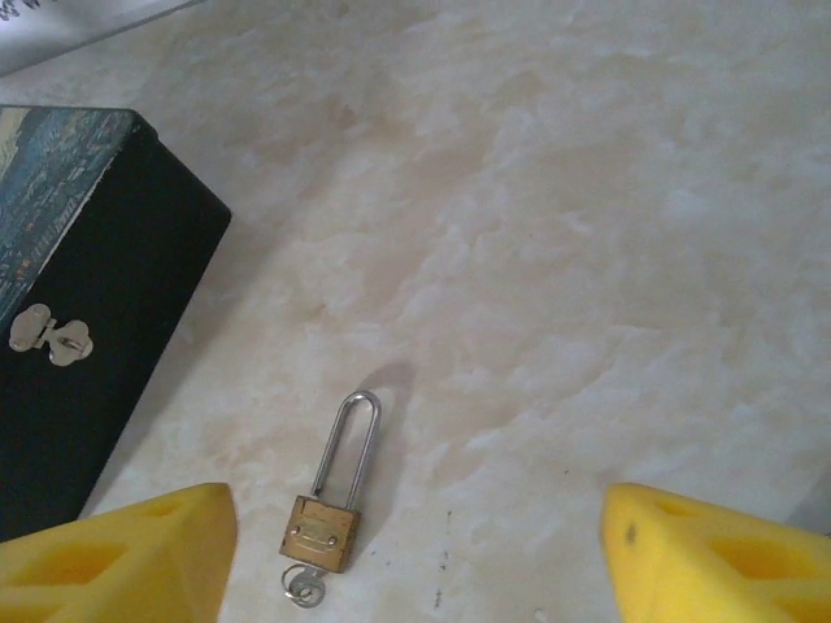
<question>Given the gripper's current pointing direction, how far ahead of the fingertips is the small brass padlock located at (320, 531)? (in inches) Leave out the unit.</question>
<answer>3.5</answer>
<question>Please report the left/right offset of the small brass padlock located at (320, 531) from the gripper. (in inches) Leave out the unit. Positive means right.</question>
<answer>-1.6</answer>
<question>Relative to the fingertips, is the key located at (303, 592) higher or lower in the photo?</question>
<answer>lower</answer>
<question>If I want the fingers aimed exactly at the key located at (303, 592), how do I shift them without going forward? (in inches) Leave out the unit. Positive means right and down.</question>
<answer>[-2.0, 5.3]</answer>
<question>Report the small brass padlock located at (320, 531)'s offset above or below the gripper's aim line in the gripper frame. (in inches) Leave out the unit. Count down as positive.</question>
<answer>4.2</answer>
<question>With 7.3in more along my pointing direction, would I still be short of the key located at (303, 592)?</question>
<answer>no</answer>
